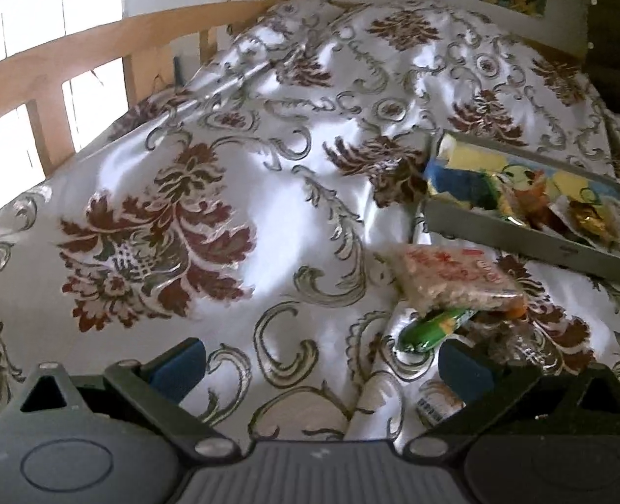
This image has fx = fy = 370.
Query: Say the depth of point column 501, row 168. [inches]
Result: Around 19.7 in
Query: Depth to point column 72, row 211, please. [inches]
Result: Around 10.1 in
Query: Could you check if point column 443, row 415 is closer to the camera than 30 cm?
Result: Yes
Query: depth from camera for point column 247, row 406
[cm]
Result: Around 19.6 cm
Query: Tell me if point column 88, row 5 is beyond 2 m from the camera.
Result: No
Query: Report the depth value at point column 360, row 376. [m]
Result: Around 0.211 m
